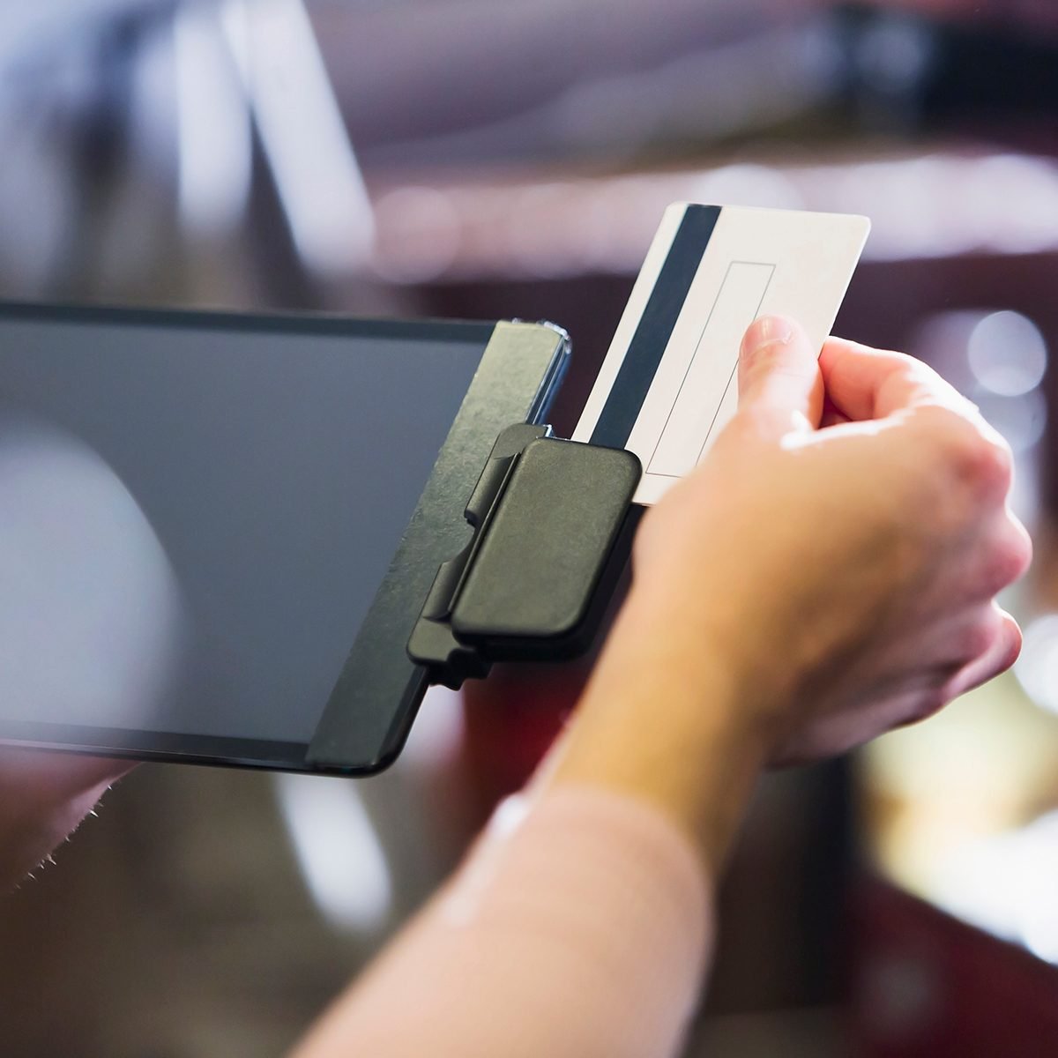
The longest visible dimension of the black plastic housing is 0.059 meters.
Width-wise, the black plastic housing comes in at 0.035 meters.
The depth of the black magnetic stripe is 0.425 meters.
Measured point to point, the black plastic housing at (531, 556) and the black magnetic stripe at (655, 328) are 0.072 meters apart.
